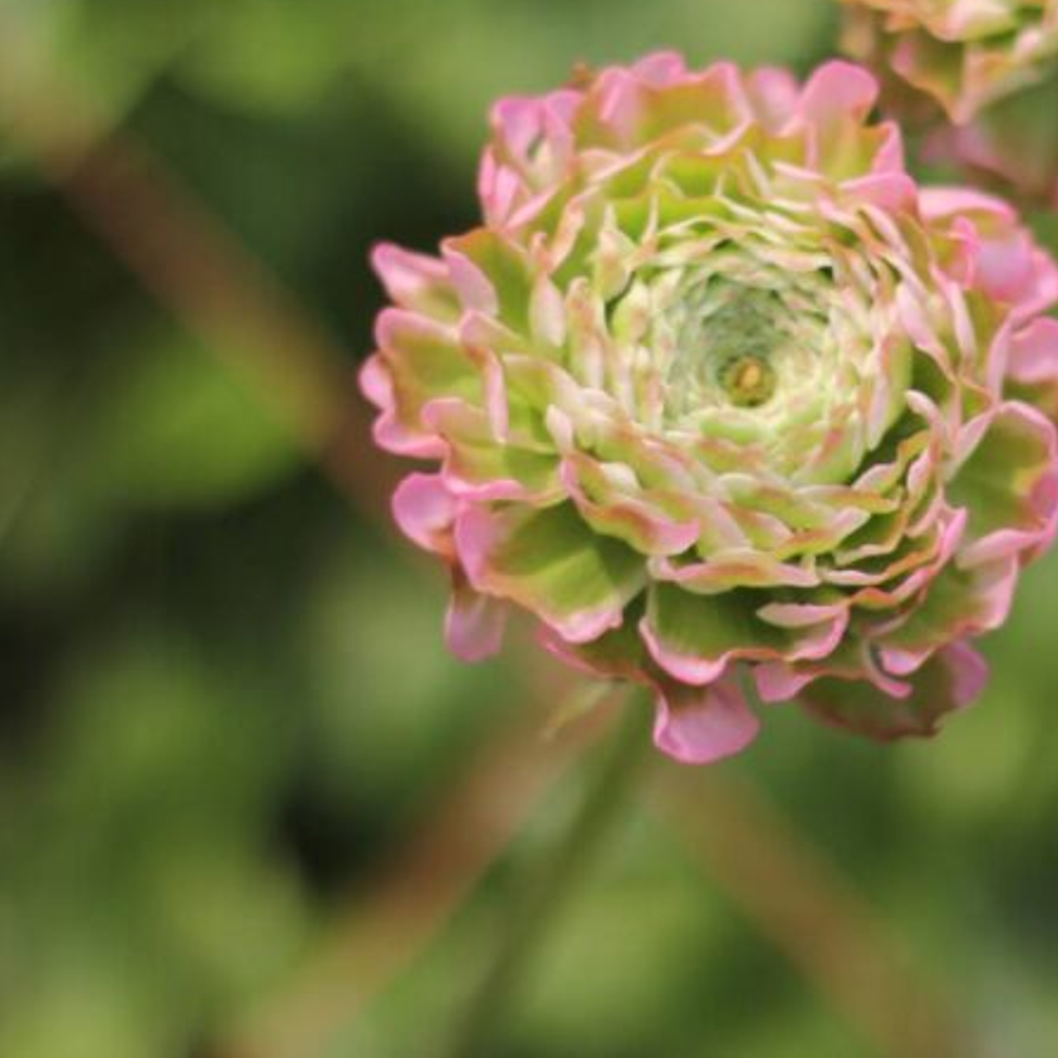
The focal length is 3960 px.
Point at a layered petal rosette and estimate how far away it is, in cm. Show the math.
Location: (728, 400)
Edges: (383, 246), (1014, 574)
Apparent size = sqrt((1014 - 383)**2 + (574 - 246)**2) = 711 px
True size ~ 5.0 cm
Distance = focal length * true size / apparent size = 3960 * 5.0 / 711 = 27.8 cm
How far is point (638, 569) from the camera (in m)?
0.28
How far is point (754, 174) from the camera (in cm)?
28.3
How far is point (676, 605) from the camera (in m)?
0.28
